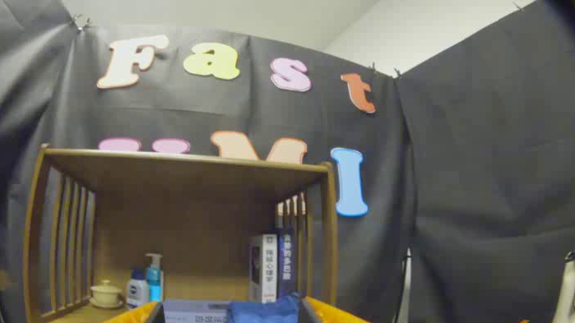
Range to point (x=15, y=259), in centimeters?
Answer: 42.3 centimeters.
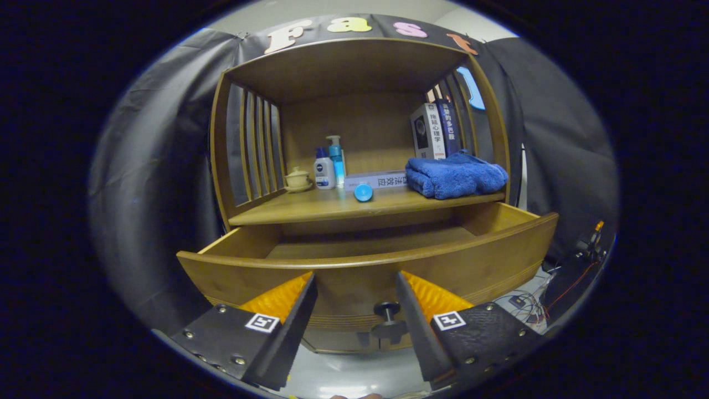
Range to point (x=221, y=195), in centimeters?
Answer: 26.7 centimeters.
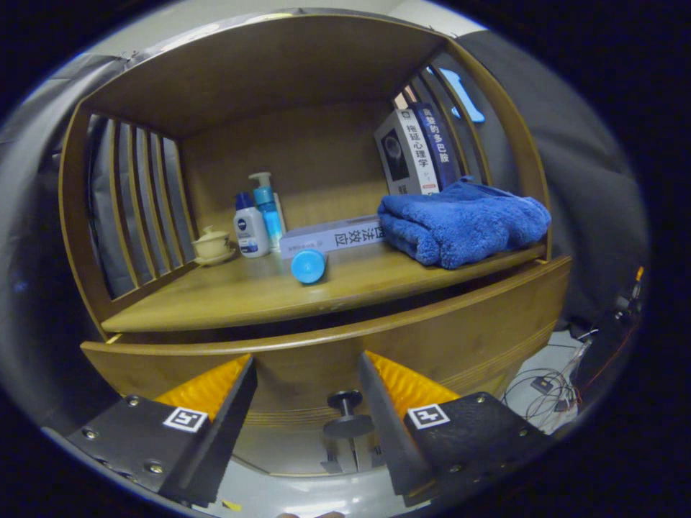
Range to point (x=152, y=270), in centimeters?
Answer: 28.3 centimeters.
